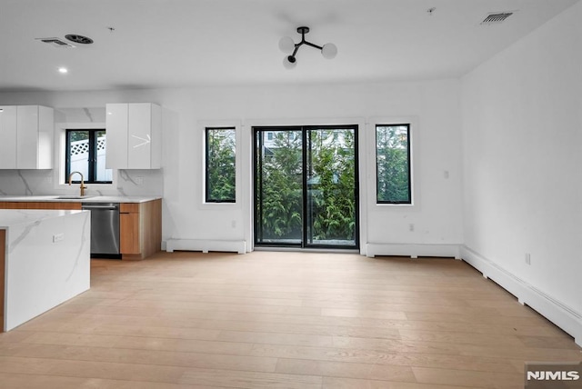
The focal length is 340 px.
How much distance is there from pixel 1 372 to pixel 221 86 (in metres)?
4.27

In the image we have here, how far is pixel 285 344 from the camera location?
7.97ft

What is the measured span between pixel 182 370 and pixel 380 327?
4.87 feet

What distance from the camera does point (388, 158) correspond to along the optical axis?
5.21m

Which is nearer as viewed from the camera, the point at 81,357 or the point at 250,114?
the point at 81,357

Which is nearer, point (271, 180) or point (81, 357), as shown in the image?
point (81, 357)

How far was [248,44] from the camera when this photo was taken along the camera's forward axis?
3.62 meters

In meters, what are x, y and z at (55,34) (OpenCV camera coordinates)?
(-2.30, -1.56, 3.36)

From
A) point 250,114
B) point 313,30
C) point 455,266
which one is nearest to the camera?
point 313,30

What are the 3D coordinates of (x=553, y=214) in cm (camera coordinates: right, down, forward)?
(222, 17, 292)

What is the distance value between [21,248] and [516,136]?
15.0 ft

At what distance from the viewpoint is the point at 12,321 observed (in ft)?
8.75

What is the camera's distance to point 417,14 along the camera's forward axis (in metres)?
2.95

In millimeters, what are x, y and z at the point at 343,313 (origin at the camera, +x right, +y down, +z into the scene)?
(453, 1028, 2988)

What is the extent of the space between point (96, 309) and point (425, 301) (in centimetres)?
301

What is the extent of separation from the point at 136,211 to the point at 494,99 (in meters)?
4.75

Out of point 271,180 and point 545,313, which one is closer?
point 545,313

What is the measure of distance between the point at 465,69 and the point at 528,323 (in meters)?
3.19

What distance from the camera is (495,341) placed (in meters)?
2.46

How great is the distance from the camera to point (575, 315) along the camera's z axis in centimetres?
258

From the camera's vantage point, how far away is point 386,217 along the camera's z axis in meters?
5.15

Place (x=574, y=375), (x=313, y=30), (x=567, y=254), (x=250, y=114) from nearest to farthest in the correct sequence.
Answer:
(x=574, y=375)
(x=567, y=254)
(x=313, y=30)
(x=250, y=114)

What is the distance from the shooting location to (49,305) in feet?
10.0
